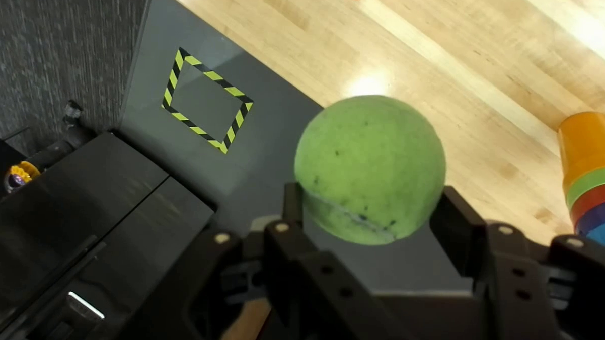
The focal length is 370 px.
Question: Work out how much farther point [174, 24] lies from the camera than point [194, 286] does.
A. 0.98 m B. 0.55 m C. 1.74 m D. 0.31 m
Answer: C

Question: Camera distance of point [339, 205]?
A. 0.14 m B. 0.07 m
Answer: A

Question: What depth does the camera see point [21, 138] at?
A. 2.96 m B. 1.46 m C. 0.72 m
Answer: A

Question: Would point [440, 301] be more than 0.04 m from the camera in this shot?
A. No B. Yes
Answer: B

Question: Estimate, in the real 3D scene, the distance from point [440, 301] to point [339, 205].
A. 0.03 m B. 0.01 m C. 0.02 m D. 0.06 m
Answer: D

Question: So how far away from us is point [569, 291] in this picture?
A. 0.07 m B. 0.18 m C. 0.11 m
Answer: C

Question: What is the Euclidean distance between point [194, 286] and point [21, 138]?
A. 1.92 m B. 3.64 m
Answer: B

